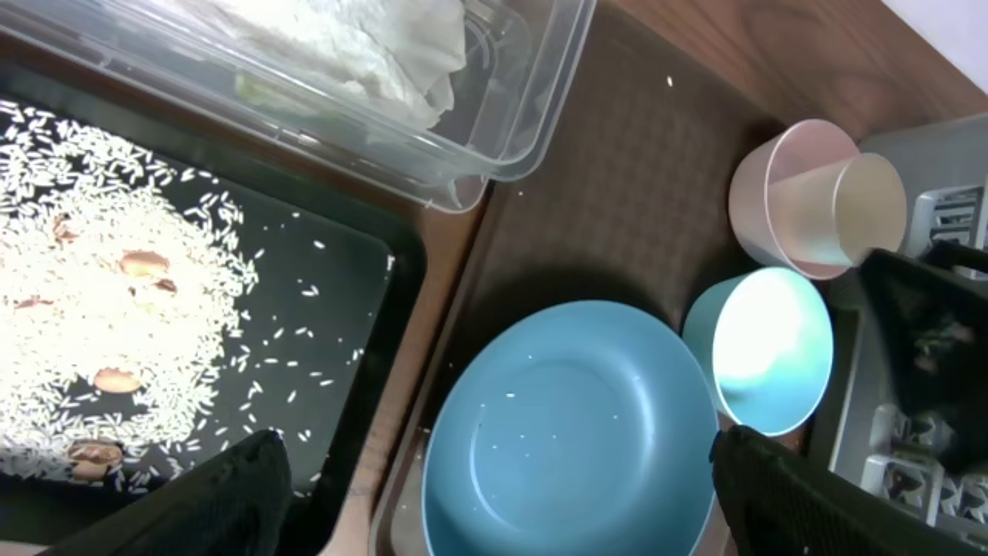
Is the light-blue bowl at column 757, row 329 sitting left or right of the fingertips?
right
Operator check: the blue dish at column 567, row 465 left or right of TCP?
right
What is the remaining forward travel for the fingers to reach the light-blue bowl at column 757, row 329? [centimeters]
26.5
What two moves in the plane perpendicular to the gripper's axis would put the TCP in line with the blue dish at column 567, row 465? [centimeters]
right: 4.7 and down: 18.8
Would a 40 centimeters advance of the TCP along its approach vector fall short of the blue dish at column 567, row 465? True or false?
false
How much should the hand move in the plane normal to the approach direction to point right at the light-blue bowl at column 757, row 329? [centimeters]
right: 20.4 and down: 13.6
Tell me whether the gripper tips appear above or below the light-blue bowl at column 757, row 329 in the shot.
below
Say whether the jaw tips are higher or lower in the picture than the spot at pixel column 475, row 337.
lower
